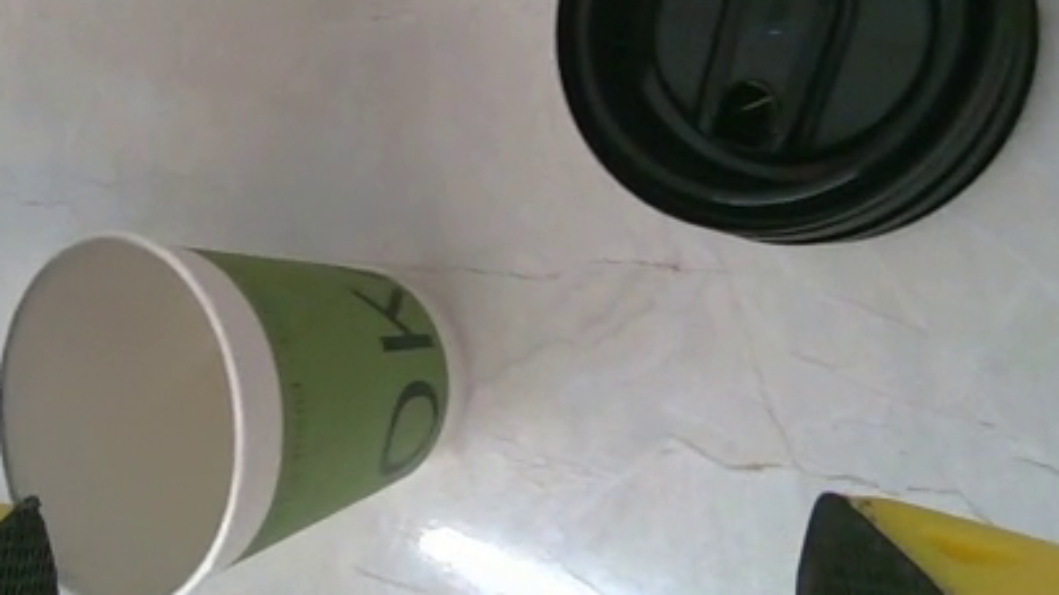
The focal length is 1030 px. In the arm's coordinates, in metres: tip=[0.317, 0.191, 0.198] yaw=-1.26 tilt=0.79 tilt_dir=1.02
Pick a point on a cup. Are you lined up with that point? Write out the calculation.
Cup: at (329, 413)
Where the gripper would land, going straight down: (849, 382)
Offset right in the picture ≈ -0.103 m
Offset up in the picture ≈ -0.006 m
Picture right, in the arm's axes = (cos(yaw), sin(yaw)) = (cos(-1.26), sin(-1.26)) = (0.306, -0.952)
Picture up, in the arm's axes = (-sin(yaw), cos(yaw)) = (0.952, 0.306)
Move = offset right · picture right + offset up · picture up = -0.103 · (0.306, -0.952) + (-0.006) · (0.952, 0.306) = (-0.037, 0.096) m
New position = tip + move = (0.317, 0.191) + (-0.037, 0.096) = (0.280, 0.287) m
Length of the move = √((-0.037)² + 0.096²) = 0.103 m
Lined up (within 0.02 m)? 0.103 ≥ 0.02, so no
